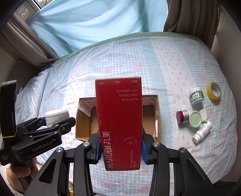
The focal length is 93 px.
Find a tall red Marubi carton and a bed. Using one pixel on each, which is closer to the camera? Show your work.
Tall red Marubi carton: at (119, 120), depth ≈ 7.9 cm
Bed: at (150, 60), depth ≈ 44.2 cm
Compare the depths: 7.9 < 44.2
Answer: tall red Marubi carton
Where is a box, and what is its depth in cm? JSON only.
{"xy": [159, 114], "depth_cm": 26.9}
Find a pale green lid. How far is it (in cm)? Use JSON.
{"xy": [195, 121], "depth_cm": 27.4}
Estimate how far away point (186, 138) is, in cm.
29.4
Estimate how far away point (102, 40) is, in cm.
78.9
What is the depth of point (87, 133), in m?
0.39
